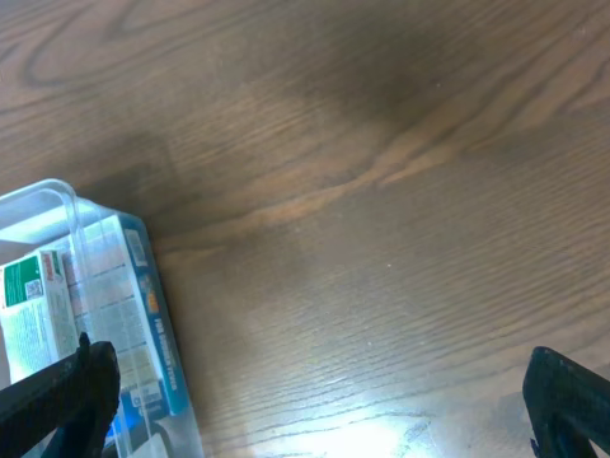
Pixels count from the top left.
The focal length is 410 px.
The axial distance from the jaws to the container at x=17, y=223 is 215 millimeters.
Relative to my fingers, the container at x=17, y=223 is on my left.
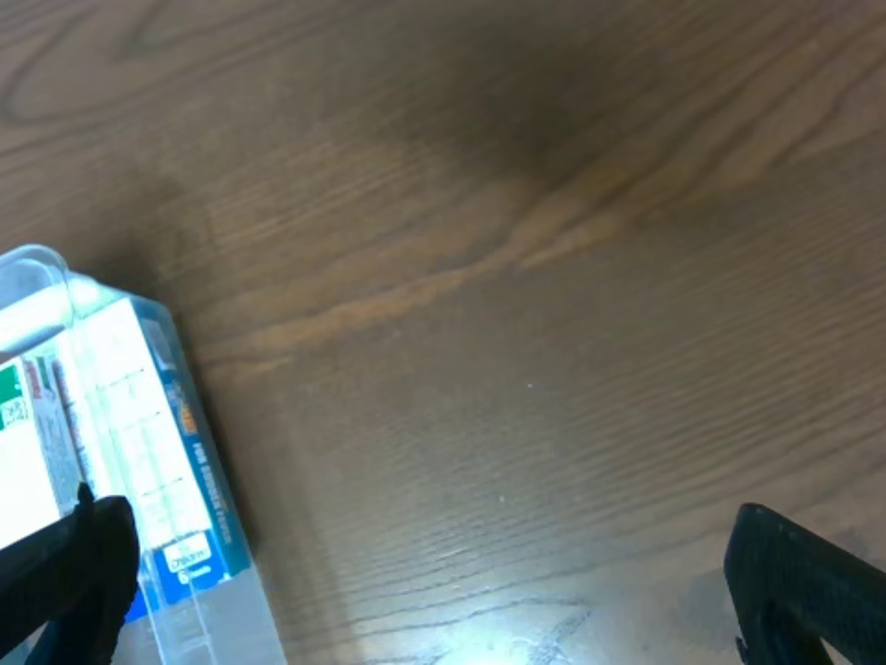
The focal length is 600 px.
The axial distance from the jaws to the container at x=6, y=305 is 208 millimeters.
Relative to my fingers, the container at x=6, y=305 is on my left.
